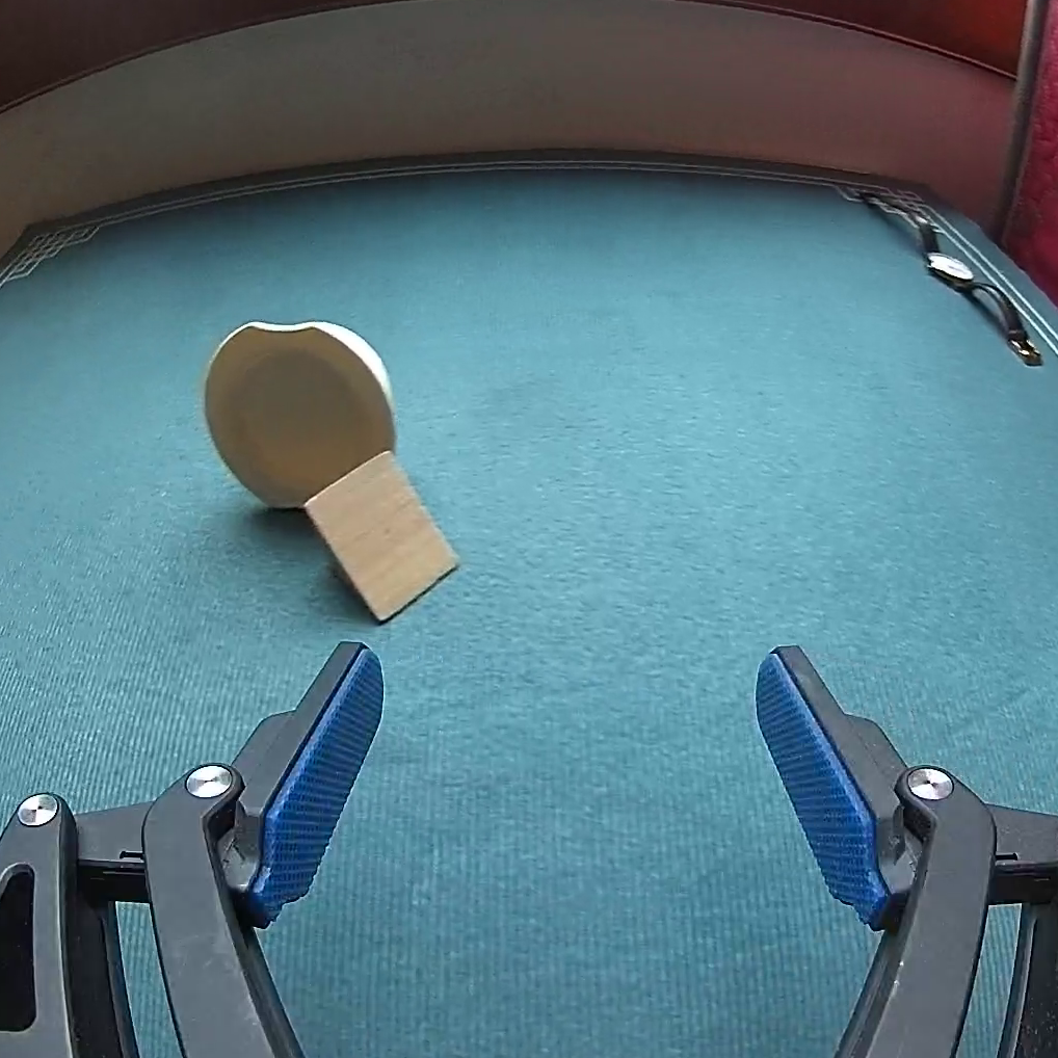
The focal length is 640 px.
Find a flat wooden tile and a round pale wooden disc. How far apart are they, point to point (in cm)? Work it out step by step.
Flat wooden tile: at (381, 547), depth ≈ 17.4 cm
Round pale wooden disc: at (299, 415), depth ≈ 18.0 cm
Gap in the image plane ≈ 4.8 cm
Depth gap = 18.0 − 17.4 = 0.6 cm
Total distance = √(gap in the image plane² + depth gap²) = √(4.8² + 0.6²) = 4.8 cm
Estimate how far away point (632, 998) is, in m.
0.108
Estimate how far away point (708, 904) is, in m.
0.123
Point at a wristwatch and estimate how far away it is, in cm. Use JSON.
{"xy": [975, 285], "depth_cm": 30.8}
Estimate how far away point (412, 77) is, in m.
0.370
